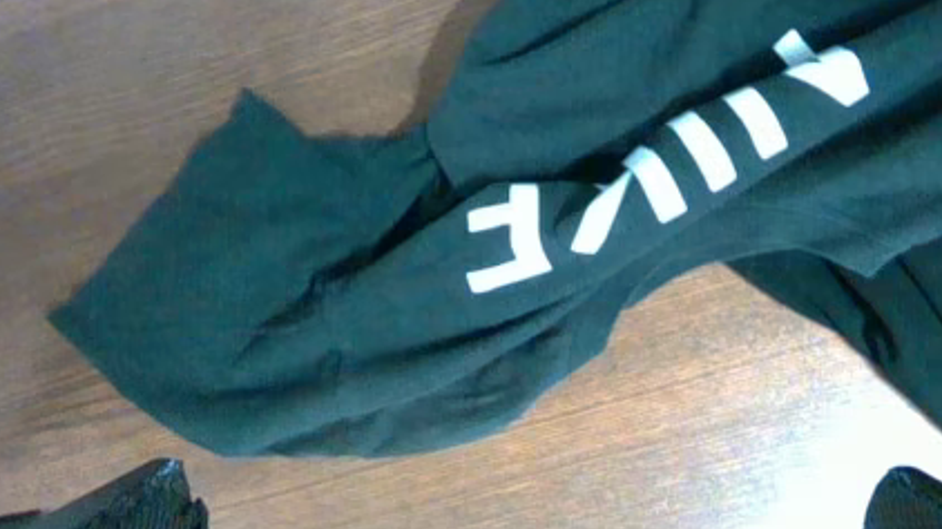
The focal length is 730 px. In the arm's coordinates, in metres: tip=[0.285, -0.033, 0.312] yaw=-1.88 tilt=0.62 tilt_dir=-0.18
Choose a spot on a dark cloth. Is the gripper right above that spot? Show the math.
Dark cloth: pixel (360, 286)
Going straight down, the gripper lands at: (583, 402)
Error right in the picture ≈ -0.123 m
Error up in the picture ≈ 0.064 m
Picture right, in the arm's axes = (cos(yaw), sin(yaw)) = (cos(-1.88), sin(-1.88)) = (-0.304, -0.953)
Picture up, in the arm's axes = (-sin(yaw), cos(yaw)) = (0.953, -0.304)
Move = error right × picture right + error up × picture up = -0.123 × (-0.304, -0.953) + 0.064 × (0.953, -0.304) = (0.098, 0.098) m
Goal = tip + move = (0.285, -0.033) + (0.098, 0.098) = (0.383, 0.065) m
Distance to move = √(0.098² + 0.098²) = 0.139 m
Lined up (within 0.02 m)? 0.139 ≥ 0.02, so no
